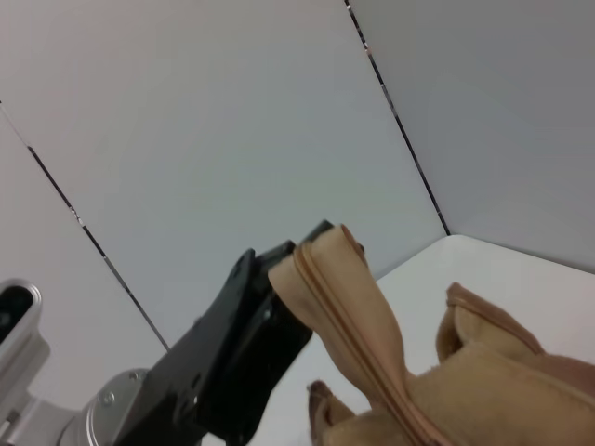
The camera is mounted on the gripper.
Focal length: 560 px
* **distance from camera to the point at column 407, row 82:** 64.9 centimeters
* **the point at column 225, row 66 camera range:** 64.3 centimeters
* **point-to-point distance the point at column 128, row 329–the point at column 407, row 82:** 43.8 centimeters
